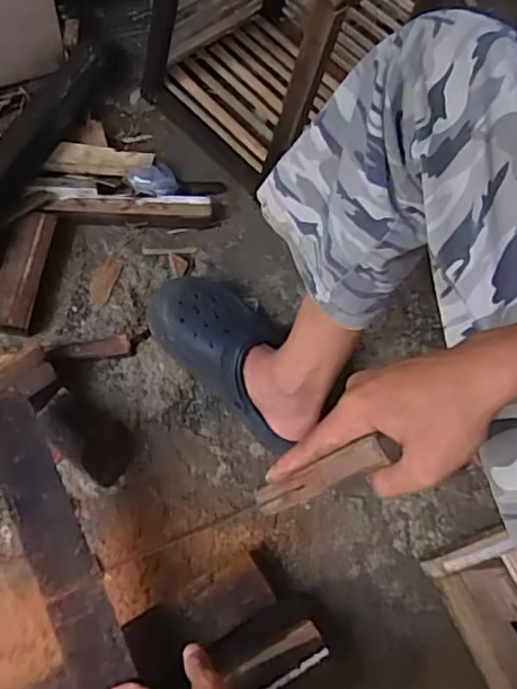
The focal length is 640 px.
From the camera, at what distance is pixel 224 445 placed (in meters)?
0.857

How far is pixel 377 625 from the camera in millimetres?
800

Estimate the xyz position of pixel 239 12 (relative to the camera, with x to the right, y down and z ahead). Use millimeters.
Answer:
(-34, -586, 1068)

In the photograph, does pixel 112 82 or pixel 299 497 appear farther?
pixel 112 82

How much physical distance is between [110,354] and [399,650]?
1.576ft

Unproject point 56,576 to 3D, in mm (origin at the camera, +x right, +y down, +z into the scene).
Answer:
(-193, 215, 620)

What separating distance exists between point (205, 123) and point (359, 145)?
1.703 feet

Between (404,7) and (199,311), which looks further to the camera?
(404,7)

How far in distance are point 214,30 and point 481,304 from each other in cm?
77.5

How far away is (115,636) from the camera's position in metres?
0.625

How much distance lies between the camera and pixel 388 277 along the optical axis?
0.641 meters

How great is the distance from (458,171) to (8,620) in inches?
25.96

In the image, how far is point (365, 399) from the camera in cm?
42.7

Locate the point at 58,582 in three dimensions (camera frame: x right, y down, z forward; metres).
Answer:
(-0.191, 0.219, 0.619)

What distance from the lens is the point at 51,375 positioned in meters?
0.771

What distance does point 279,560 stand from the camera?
2.663 ft

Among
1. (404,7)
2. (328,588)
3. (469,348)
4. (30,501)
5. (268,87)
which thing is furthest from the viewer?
(268,87)

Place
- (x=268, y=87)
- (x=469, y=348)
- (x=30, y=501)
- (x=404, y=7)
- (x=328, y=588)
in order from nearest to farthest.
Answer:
1. (x=469, y=348)
2. (x=30, y=501)
3. (x=328, y=588)
4. (x=404, y=7)
5. (x=268, y=87)

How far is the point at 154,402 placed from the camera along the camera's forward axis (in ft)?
2.794

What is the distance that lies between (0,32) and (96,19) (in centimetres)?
18.3

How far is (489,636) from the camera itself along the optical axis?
78.7cm

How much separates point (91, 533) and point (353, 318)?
15.65 inches

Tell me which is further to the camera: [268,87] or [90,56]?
[268,87]
